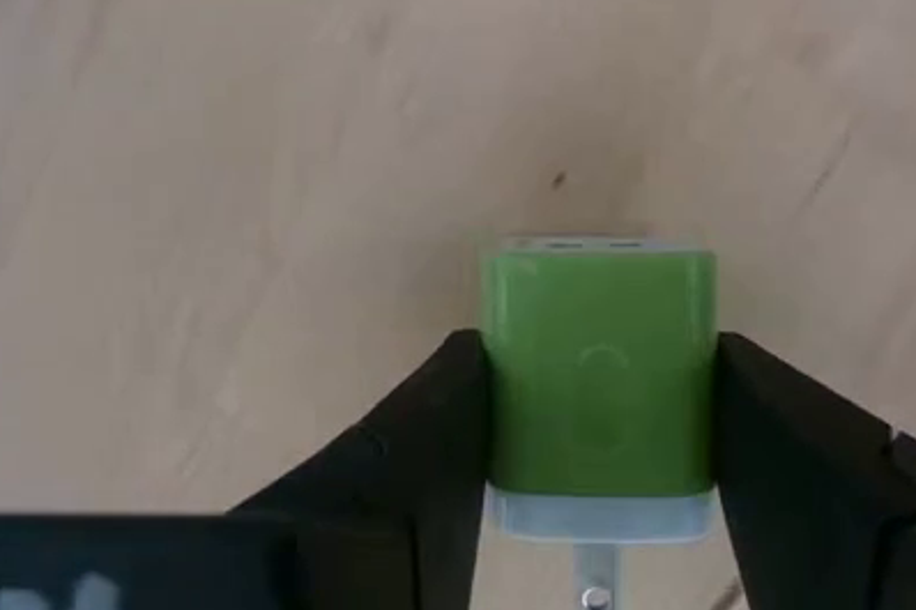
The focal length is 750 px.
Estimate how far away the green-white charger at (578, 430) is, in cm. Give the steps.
Physical span ≈ 2.7 cm
Opposite edges: (495, 430), (710, 430)
Span in pixels = 710 - 495 = 215 px
Distance = focal length * physical span / span in pixels = 750 * 2.7 / 215 = 9.4 cm
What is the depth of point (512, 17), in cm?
12.3
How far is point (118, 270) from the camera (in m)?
0.13
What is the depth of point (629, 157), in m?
0.12
